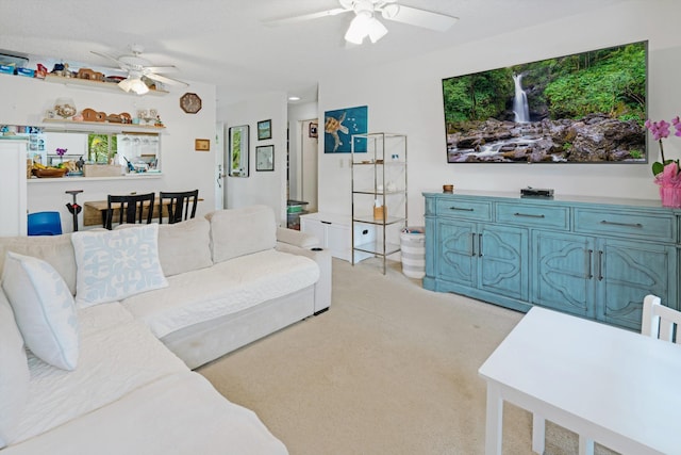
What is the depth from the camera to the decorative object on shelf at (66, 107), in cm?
434.8
